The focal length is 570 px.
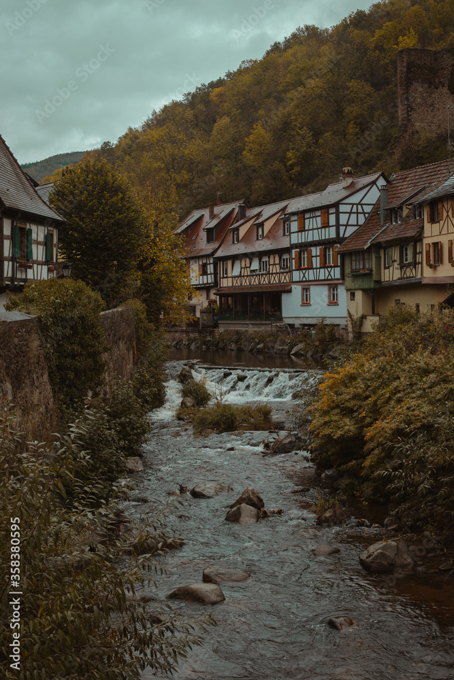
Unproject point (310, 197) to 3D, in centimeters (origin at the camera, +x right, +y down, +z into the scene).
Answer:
(576, -989, 3966)

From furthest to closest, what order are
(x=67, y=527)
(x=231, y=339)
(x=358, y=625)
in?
1. (x=231, y=339)
2. (x=358, y=625)
3. (x=67, y=527)

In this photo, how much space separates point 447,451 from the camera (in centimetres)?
741

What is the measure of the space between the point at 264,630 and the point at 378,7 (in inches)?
2732

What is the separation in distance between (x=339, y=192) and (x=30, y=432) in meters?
31.1

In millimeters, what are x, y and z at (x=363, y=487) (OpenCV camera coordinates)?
(2254, 2427, 9422)

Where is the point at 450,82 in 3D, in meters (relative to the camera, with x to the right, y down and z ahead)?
(15.32, -17.62, 39.12)

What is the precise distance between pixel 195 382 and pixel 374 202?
63.8ft

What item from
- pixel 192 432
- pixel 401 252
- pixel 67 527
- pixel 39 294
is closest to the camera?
pixel 67 527

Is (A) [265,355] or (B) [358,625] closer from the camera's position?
(B) [358,625]

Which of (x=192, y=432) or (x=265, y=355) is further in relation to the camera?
(x=265, y=355)

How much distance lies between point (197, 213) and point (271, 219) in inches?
533

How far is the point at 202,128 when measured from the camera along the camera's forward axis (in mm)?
78812

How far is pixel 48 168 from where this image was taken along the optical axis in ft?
252

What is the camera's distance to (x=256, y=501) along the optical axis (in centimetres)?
941

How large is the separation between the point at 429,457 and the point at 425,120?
45993mm

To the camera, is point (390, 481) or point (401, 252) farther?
point (401, 252)

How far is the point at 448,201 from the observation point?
25.3m

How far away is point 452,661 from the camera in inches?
204

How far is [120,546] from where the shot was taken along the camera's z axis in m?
4.08

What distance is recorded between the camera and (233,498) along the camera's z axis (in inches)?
396

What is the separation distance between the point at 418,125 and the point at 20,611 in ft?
165

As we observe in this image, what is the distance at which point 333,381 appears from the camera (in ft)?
37.2
